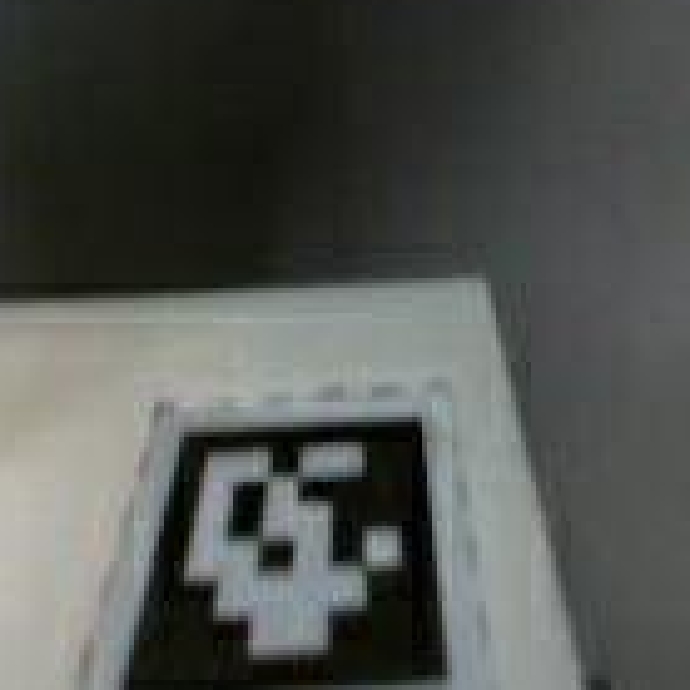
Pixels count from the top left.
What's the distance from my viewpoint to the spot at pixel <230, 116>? 5 inches.
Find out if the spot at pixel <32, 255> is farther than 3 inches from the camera Yep.
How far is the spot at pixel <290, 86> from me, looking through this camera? 5 inches.
